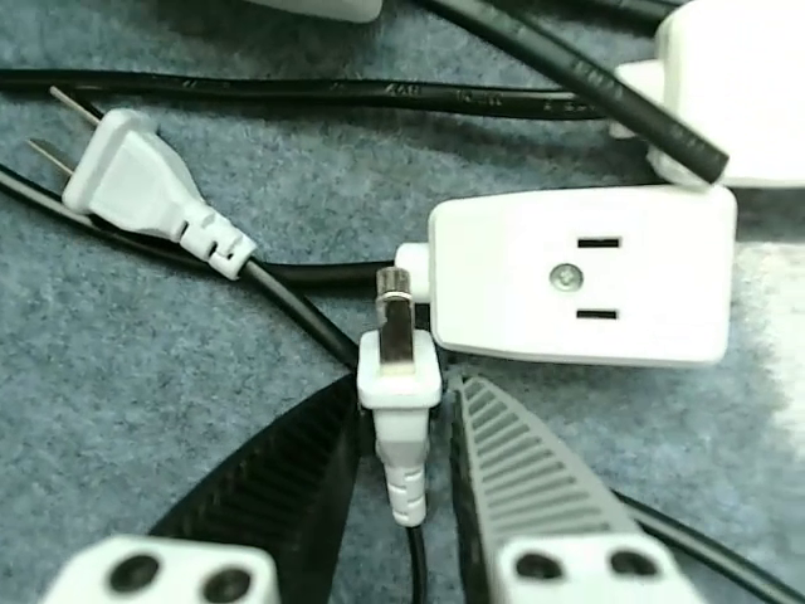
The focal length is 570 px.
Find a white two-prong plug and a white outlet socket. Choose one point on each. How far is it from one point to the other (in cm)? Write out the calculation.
White two-prong plug: pixel (400, 373), depth ≈ 10.9 cm
White outlet socket: pixel (579, 269), depth ≈ 9.8 cm
Gap in the image plane ≈ 3.6 cm
Depth gap = 10.9 - 9.8 = 1.1 cm
Distance = √(gap in the image plane² + depth gap²) = √(3.6² + 1.1²) = 3.8 cm
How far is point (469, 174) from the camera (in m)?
0.119
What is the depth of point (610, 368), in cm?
12.2
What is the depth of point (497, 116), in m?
0.110
